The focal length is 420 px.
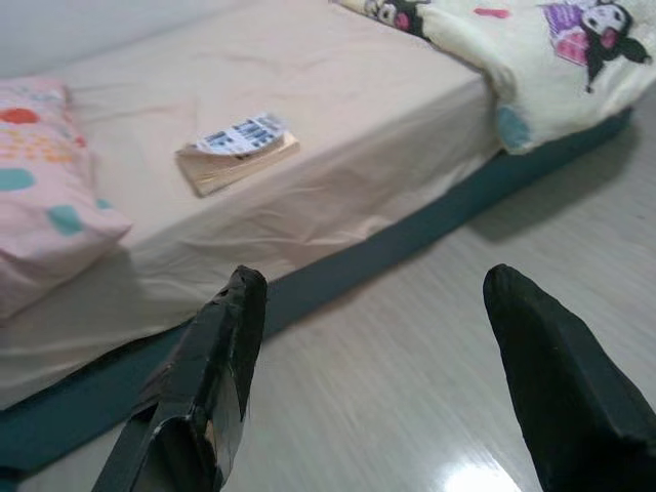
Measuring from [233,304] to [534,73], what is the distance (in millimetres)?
902

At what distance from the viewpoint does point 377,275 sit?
42.88 inches

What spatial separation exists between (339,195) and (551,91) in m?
0.463

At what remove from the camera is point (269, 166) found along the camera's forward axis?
29.65 inches

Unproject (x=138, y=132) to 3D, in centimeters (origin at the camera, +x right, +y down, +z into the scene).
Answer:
(-40.9, -24.0, 88.4)

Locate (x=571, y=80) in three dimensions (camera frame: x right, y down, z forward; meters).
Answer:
(0.476, -0.332, 0.836)

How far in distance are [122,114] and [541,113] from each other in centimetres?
89.6

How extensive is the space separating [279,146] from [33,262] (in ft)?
1.380

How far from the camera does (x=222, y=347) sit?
75 mm

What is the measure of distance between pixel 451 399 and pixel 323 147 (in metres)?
0.548

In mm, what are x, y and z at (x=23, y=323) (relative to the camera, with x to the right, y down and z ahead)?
(-493, 122, 667)

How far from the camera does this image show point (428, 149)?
2.860ft

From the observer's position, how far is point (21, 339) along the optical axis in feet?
2.239

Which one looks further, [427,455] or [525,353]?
[427,455]

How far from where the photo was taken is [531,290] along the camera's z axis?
0.091 meters

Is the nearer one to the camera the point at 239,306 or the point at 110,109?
the point at 239,306

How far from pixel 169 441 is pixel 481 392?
87.0cm

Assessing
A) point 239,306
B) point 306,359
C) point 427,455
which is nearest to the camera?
point 239,306

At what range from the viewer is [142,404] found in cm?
6.6

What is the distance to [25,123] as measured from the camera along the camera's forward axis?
2.325 feet

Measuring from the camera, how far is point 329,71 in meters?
0.939

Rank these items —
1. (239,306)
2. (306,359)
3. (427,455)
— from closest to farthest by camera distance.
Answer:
(239,306), (427,455), (306,359)

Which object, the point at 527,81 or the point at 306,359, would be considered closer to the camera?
the point at 527,81
